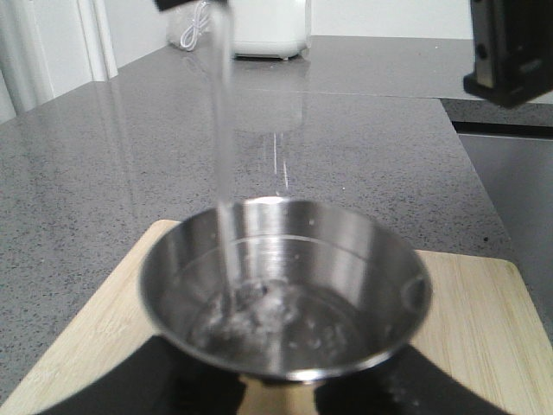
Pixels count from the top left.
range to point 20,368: 24.9 centimeters
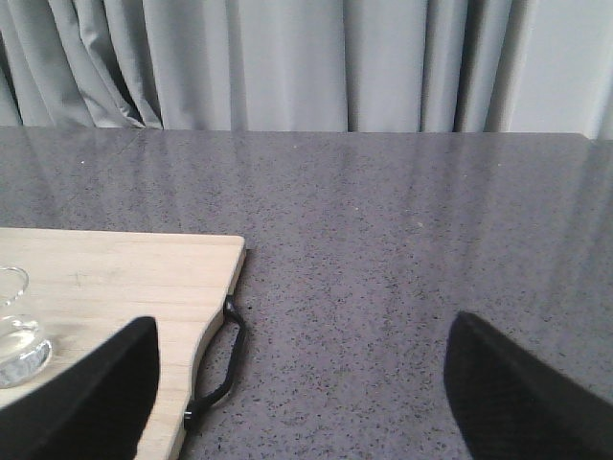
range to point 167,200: 54.4 centimeters
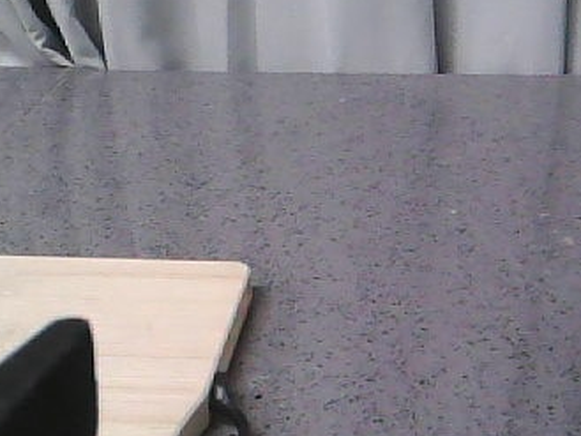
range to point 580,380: 39.2 centimeters
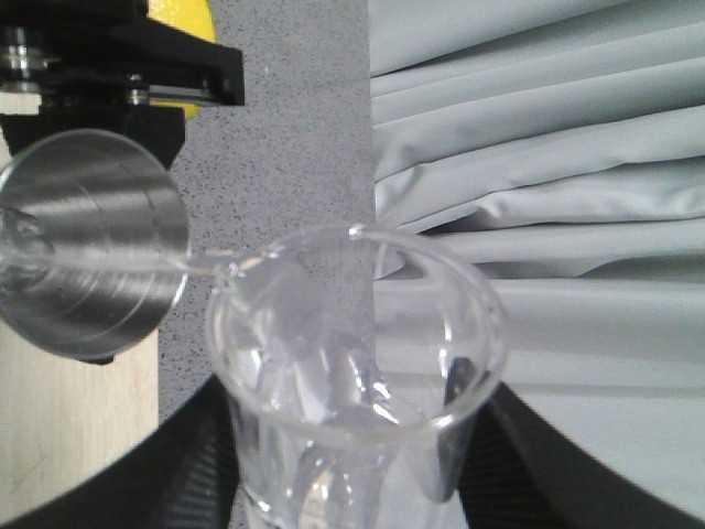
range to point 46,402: 25.1 centimeters
